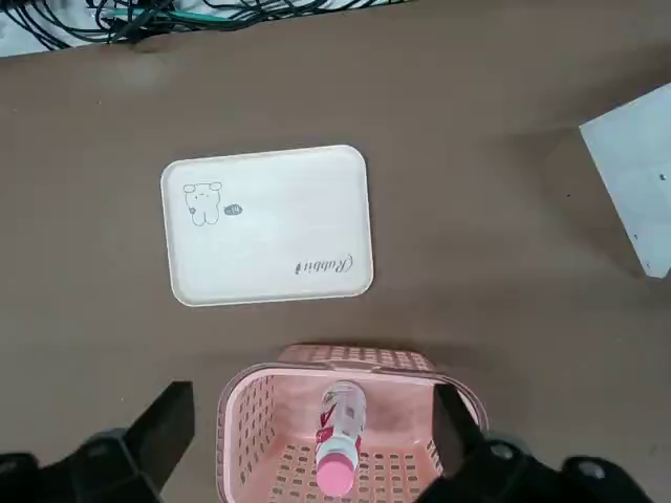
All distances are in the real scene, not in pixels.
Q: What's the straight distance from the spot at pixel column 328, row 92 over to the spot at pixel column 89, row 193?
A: 15.8 inches.
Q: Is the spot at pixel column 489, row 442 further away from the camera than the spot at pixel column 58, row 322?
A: No.
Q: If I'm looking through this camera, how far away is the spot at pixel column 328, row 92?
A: 23.4 inches.
